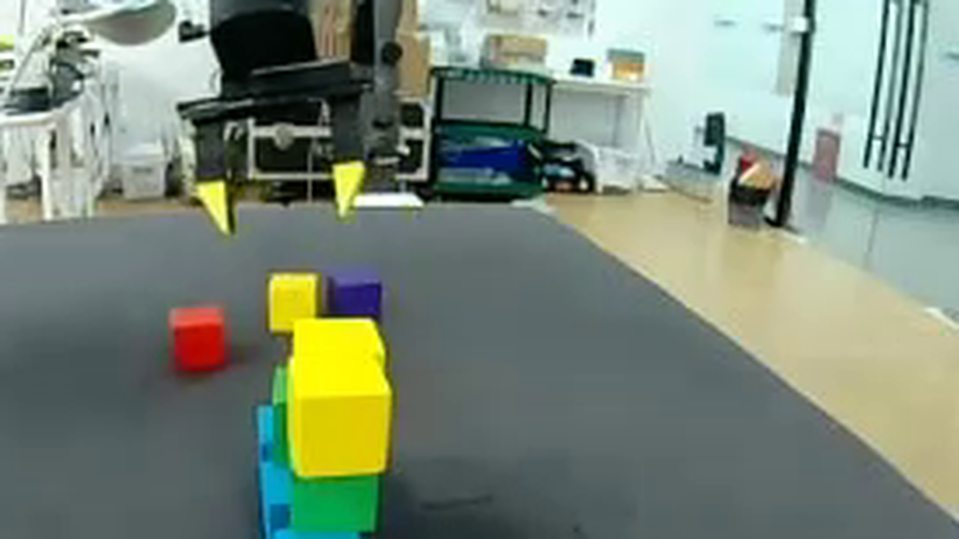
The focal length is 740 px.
**Question:** Is `depth(the small red cube at <201, 330>) - depth(the yellow cube at <341, 393>)` negative or positive?
**Answer:** positive

**Question:** If the camera's view of one object were obstructed by the other after lining them up, which would be doing the obstructing, the yellow cube at <341, 393> or the purple cube at <348, 288>?
**Answer:** the yellow cube

**Question:** Which has less clearance from the photo's top edge, the purple cube at <348, 288> or the yellow cube at <341, 393>?
**Answer:** the purple cube

**Question:** Suppose the small red cube at <201, 330> stays put and the purple cube at <348, 288> gets nudged toward it. Seen from the camera, does the purple cube at <348, 288> slide right or left?
**Answer:** left

**Question:** Would the left-right distance between the small red cube at <201, 330> and the purple cube at <348, 288> start shrinking if the small red cube at <201, 330> rolled toward the left of the picture?
**Answer:** no

